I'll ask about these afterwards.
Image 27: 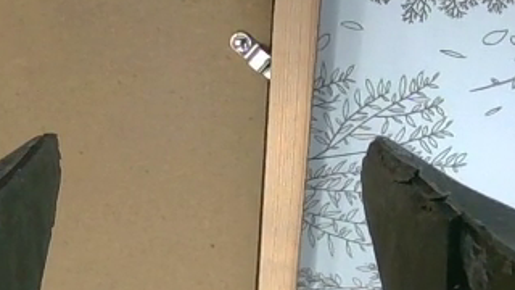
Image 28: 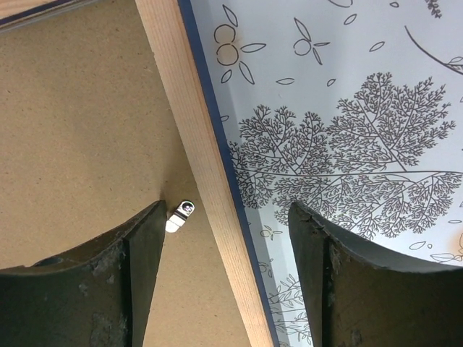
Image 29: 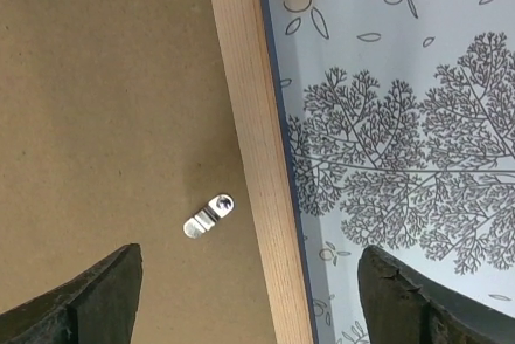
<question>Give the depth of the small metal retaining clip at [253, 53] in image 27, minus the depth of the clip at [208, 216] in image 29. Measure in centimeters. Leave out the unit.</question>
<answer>5.7</answer>
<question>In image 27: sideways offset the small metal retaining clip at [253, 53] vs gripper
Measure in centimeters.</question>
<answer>right: 1.7</answer>
